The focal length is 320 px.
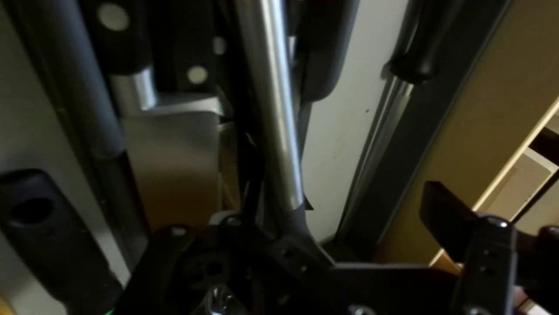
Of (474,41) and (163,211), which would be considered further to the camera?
(474,41)

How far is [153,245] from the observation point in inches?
4.01

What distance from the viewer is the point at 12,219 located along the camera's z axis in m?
0.133

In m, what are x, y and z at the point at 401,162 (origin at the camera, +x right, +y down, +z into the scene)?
(0.098, 0.003, 0.265)

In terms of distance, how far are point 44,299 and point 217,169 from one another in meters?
0.150

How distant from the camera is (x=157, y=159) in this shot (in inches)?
5.31

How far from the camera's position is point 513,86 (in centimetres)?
18.9

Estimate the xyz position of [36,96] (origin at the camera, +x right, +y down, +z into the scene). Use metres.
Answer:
(-0.097, -0.025, 0.126)

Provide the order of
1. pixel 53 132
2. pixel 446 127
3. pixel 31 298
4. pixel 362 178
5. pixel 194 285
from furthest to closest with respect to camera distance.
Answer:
1. pixel 362 178
2. pixel 446 127
3. pixel 31 298
4. pixel 53 132
5. pixel 194 285

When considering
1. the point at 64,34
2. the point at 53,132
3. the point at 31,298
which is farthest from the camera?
the point at 31,298

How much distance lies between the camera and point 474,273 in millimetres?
83

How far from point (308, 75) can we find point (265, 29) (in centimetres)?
3.7

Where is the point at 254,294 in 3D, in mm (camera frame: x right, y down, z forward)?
(-9, 42, 99)

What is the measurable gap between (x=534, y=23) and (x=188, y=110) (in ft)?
0.613

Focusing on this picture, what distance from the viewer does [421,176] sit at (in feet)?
0.847

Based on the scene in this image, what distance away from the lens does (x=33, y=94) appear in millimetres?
125

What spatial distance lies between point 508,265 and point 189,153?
0.116 meters

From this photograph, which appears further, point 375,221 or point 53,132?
point 375,221

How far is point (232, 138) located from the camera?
167 mm

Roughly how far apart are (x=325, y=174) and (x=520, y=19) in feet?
0.517

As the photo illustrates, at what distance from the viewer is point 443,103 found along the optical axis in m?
0.220

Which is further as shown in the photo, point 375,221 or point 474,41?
point 375,221
